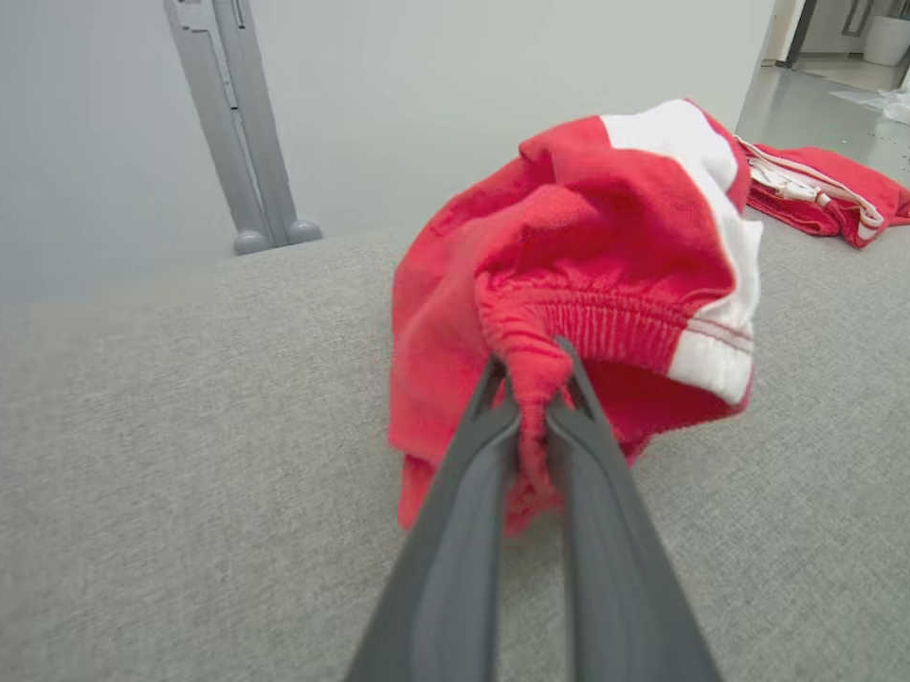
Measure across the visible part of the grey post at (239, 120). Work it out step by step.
Real size ≈ 7.8 cm
Edges: (203, 131), (272, 110)
Size in pixels = √((272 - 203)² + (131 - 110)²) = 72 px
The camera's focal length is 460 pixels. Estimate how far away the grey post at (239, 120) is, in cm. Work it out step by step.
Depth = focal length · real size / size in pixels = 460 · 7.8 / 72 = 49.8 cm
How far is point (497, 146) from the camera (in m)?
0.720
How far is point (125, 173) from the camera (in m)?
0.484
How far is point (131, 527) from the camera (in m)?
0.153
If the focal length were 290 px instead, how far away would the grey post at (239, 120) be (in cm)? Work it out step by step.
Depth = focal length · real size / size in pixels = 290 · 7.8 / 72 = 31.4 cm
